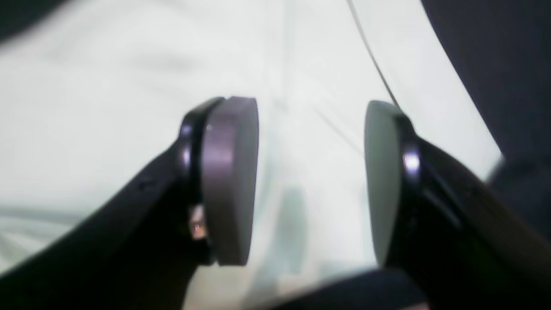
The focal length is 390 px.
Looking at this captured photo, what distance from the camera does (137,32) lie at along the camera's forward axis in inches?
9.20

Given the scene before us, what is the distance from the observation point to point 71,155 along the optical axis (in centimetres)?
23.4

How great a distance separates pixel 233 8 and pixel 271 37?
0.028m

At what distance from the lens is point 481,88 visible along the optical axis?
0.224 m

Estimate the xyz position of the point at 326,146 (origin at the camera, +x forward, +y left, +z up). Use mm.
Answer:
(226, -30, 5)

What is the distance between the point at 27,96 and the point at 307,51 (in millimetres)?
165

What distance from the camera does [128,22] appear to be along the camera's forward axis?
234mm

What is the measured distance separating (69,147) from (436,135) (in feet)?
0.705

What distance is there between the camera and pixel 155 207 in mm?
76

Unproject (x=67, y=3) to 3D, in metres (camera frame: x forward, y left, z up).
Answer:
(0.236, 0.121, 0.088)

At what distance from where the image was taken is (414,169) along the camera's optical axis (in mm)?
80

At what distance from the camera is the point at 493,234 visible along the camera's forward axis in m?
0.062

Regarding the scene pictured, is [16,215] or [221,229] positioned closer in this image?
[221,229]

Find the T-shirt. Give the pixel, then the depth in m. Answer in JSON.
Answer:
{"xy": [65, 135], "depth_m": 0.234}

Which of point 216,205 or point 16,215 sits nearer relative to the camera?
point 216,205

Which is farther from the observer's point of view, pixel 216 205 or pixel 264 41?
pixel 264 41

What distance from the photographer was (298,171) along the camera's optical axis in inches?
8.94

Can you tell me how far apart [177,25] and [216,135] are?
0.169 metres
